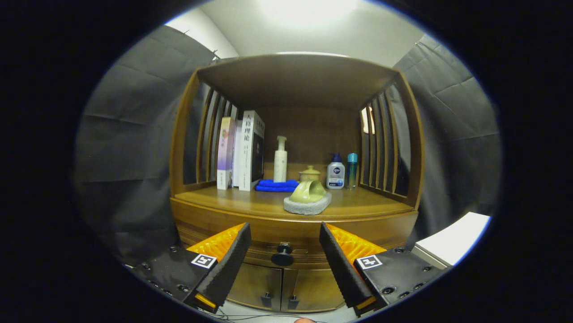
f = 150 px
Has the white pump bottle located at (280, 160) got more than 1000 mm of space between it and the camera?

No

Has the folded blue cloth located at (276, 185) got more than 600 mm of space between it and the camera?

No

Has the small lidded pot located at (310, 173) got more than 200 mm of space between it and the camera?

Yes

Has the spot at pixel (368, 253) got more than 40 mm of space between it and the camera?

Yes

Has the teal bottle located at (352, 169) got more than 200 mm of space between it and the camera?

Yes

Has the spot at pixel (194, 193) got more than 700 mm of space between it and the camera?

No

